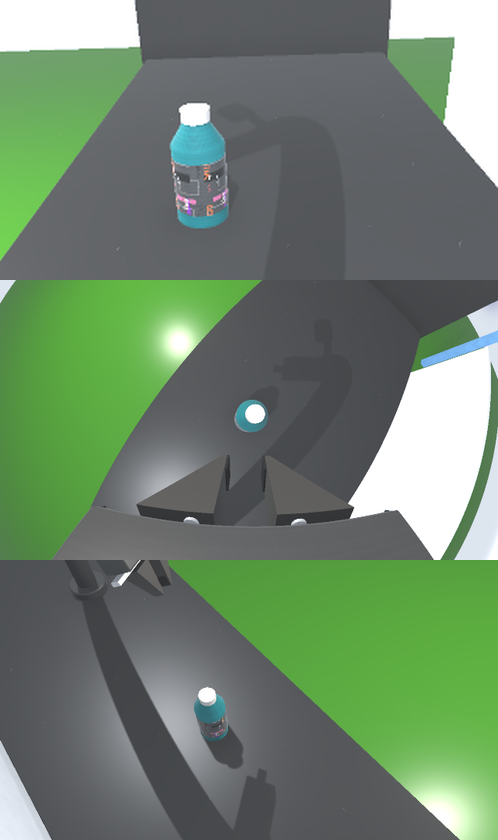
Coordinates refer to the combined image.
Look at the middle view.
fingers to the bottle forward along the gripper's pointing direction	20 cm
